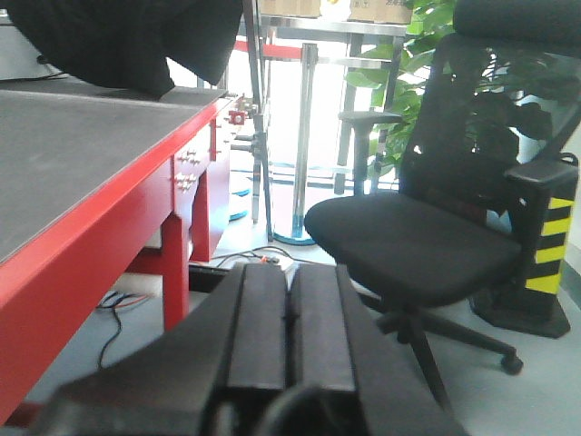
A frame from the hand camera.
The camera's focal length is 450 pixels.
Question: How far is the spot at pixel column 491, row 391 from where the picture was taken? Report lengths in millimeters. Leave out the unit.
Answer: 1278

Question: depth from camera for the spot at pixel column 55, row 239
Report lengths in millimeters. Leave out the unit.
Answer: 406

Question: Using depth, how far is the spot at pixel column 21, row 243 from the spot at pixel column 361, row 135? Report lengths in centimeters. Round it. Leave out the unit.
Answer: 108

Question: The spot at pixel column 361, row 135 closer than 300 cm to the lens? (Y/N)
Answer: Y.

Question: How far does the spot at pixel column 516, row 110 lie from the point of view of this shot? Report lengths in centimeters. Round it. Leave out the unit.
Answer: 134

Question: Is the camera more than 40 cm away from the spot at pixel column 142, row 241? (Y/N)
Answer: Y.

